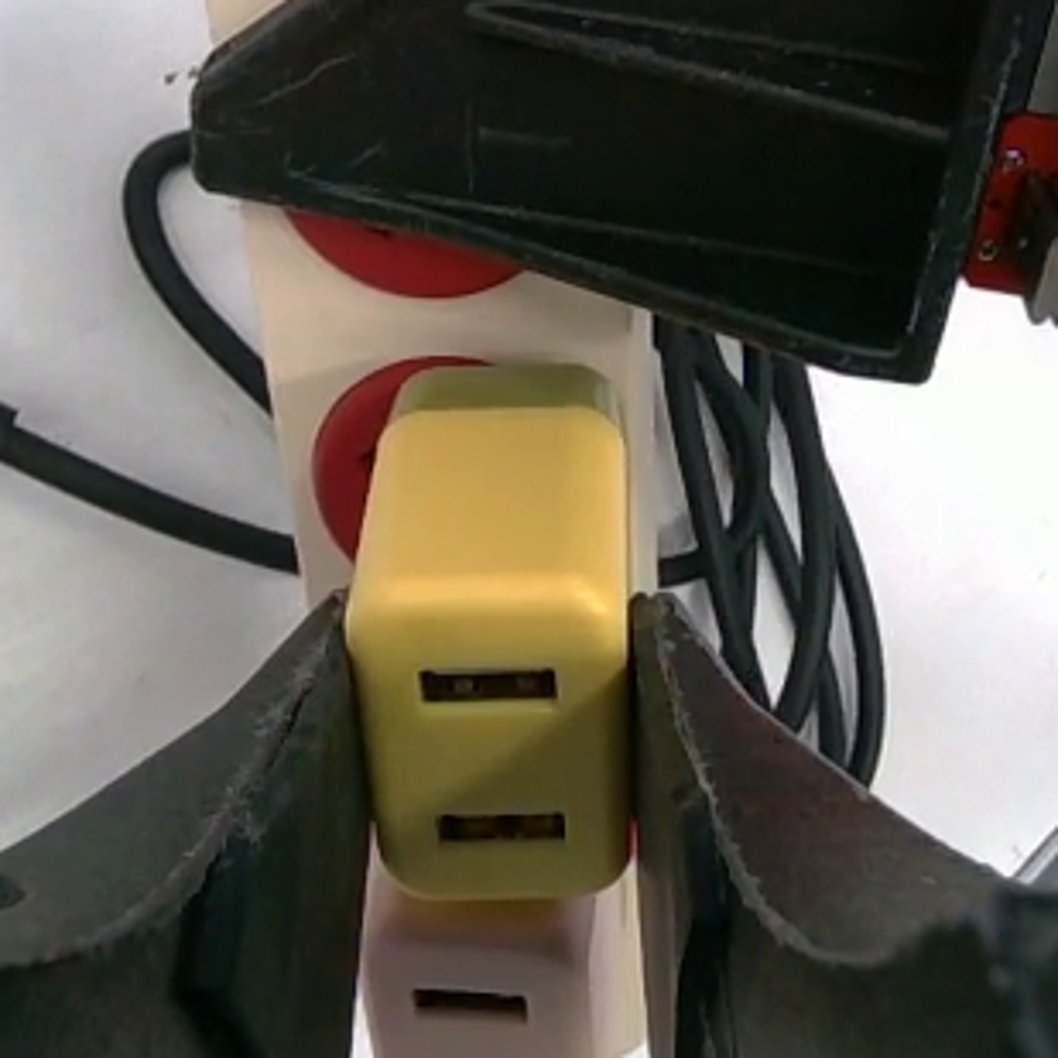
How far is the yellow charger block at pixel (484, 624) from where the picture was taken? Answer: 11.9 centimeters
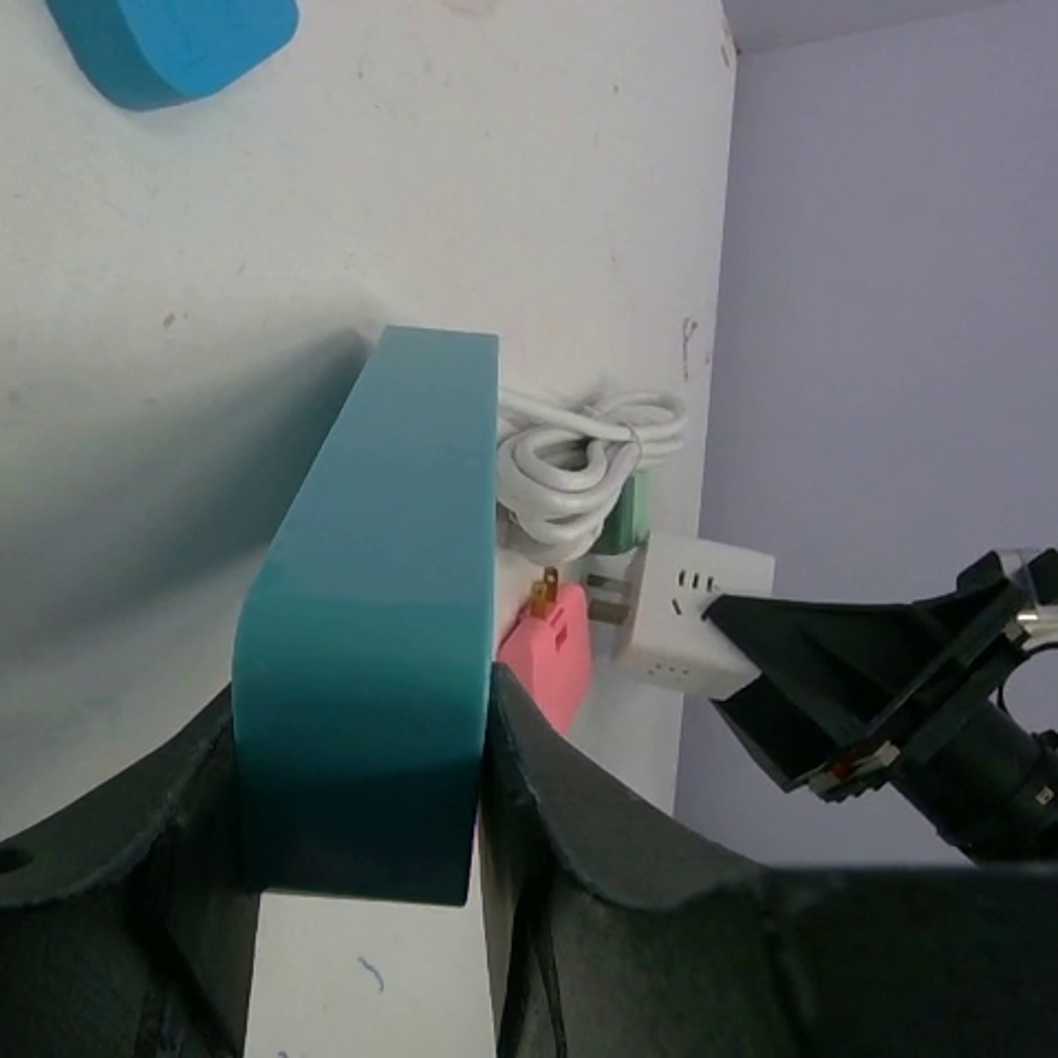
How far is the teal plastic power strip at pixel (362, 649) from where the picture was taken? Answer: 10.3 centimeters
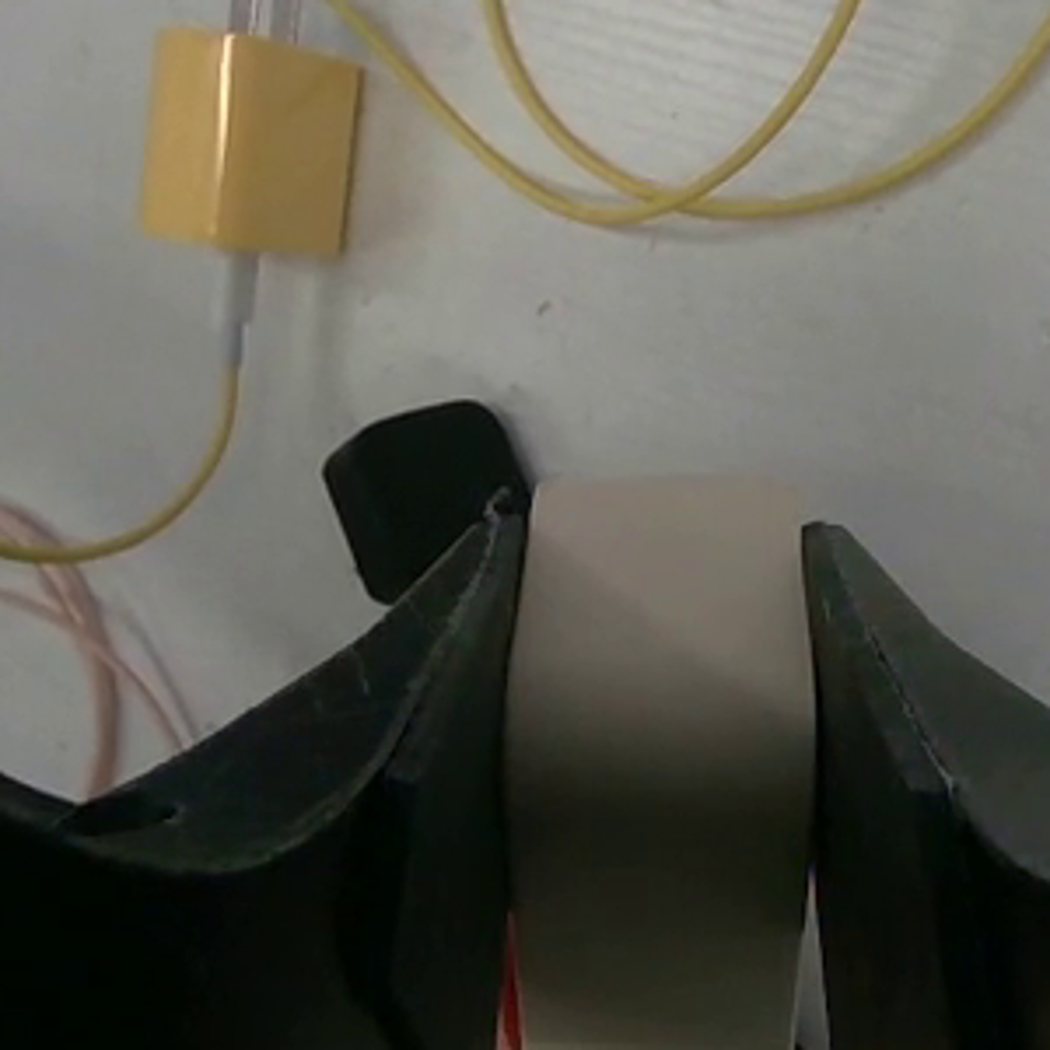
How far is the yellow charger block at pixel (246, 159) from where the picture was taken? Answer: 27.1 centimeters
